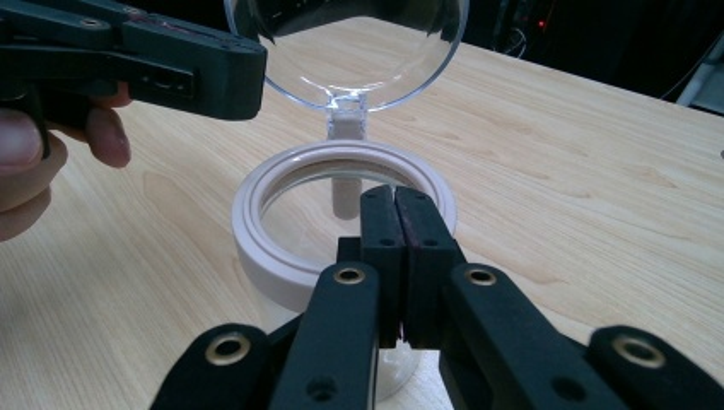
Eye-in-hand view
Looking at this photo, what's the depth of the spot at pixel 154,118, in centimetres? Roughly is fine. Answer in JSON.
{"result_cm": 36}
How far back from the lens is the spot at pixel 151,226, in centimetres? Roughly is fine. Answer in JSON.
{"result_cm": 25}
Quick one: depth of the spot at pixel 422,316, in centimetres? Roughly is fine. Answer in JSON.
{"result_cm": 8}
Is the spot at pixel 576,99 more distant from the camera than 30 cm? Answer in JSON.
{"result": true}
